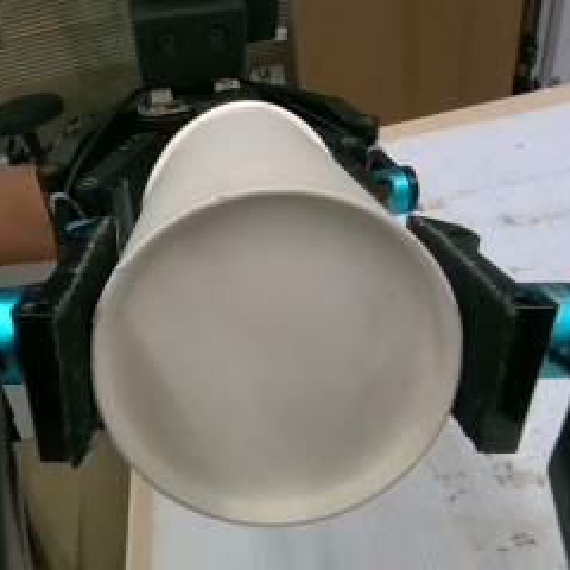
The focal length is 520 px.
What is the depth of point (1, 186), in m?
0.382
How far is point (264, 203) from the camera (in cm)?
6.9
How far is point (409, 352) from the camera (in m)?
0.078
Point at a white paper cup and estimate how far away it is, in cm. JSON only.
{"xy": [279, 347], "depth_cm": 7.7}
